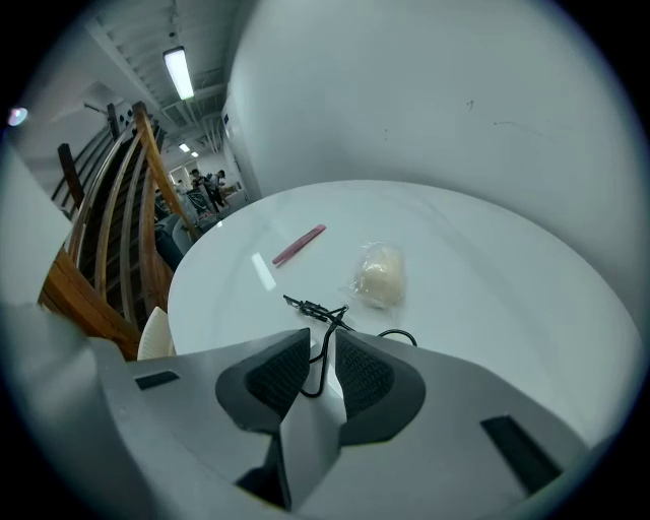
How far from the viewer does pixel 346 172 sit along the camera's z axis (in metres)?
0.616

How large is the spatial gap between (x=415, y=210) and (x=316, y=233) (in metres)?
0.198

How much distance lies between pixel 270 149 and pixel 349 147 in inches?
40.78

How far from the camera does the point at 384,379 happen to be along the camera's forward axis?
58mm

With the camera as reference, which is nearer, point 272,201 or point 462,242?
point 462,242

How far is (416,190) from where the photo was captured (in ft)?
1.137

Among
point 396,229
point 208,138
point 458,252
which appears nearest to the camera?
point 458,252

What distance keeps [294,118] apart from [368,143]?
1.888ft

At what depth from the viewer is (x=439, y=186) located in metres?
0.342

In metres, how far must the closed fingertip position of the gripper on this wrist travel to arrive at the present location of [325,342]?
0.022

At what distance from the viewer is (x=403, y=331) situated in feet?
0.370

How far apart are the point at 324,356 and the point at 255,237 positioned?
0.838ft

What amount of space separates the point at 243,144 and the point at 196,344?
2734 millimetres

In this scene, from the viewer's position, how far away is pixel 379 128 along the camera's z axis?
38.6 centimetres

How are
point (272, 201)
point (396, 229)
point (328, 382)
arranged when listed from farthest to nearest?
point (272, 201)
point (396, 229)
point (328, 382)

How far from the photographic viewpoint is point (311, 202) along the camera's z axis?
374mm

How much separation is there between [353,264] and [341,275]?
2.3 centimetres

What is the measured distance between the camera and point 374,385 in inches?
2.46

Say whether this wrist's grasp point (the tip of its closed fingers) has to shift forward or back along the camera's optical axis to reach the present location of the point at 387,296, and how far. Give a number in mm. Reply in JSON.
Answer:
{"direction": "forward", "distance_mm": 20}

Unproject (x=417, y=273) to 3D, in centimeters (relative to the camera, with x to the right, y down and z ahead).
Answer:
(10.4, 1.7, 15.5)

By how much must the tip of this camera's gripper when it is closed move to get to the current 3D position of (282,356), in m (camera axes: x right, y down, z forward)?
(-0.015, -0.001, -0.036)

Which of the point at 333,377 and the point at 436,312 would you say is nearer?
the point at 333,377

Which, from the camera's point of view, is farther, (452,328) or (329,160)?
(329,160)

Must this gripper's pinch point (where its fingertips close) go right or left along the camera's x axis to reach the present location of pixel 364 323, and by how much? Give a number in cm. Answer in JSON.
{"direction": "right", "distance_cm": 4.1}

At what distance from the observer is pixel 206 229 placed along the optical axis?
2.052 m

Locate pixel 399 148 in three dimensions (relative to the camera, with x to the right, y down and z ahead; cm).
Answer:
(22.6, -33.1, 37.6)

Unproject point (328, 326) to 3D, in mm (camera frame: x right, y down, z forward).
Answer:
(3, 61, 130)
